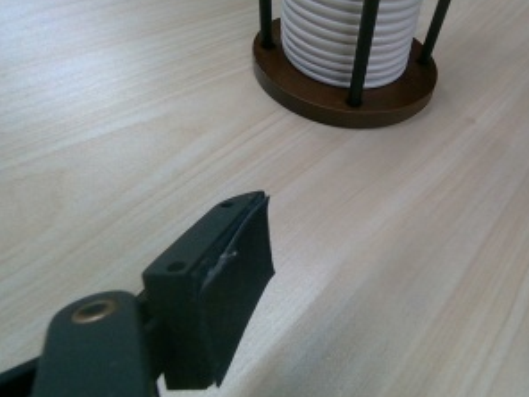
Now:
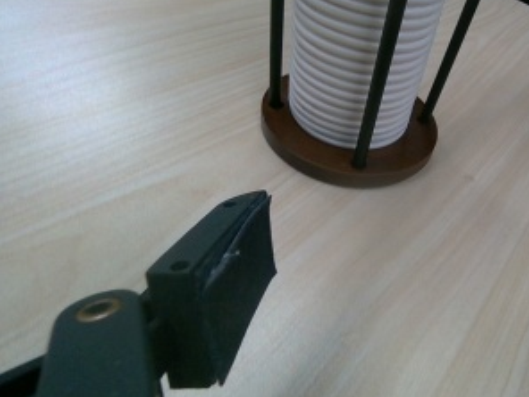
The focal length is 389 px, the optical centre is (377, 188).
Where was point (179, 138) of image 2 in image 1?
[167, 79]
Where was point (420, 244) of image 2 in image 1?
[419, 182]
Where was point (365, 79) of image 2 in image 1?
[358, 6]
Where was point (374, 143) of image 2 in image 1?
[370, 83]
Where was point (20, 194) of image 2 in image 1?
[0, 129]
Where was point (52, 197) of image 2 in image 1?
[34, 133]
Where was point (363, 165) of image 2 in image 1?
[359, 104]
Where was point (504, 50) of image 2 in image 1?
[509, 0]
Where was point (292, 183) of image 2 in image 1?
[285, 122]
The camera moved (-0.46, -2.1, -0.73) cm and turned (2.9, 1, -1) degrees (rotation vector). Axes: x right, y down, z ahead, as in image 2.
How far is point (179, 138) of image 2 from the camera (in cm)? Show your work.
Match in image 1: (167, 79)
Lens distortion: small
Corrected for the turn = (167, 79) rotated by (-2.9, -1, 1) degrees = (163, 95)
Shift in y = 95 - 138 = -43 px
Pixels from centre = 95 - 188 = -93 px
Depth = (focal length · move down - pixels from centre · move ahead) / shift = (389 · (-2.1) - (-93) · (-0.73)) / (-43) = (-816.9 - 67.89) / (-43) = -884.79 / (-43) = 20.6 cm
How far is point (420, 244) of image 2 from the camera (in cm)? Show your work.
Match in image 1: (419, 182)
Lens distortion: small
Corrected for the turn = (419, 182) rotated by (-2.9, -1, 1) degrees = (412, 202)
Shift in y = 202 - 244 = -42 px
Pixels from centre = 202 - 188 = 14 px
Depth = (focal length · move down - pixels from centre · move ahead) / shift = (389 · (-2.1) - 14 · (-0.73)) / (-42) = (-816.9 - (-10.22)) / (-42) = -806.68 / (-42) = 19.2 cm
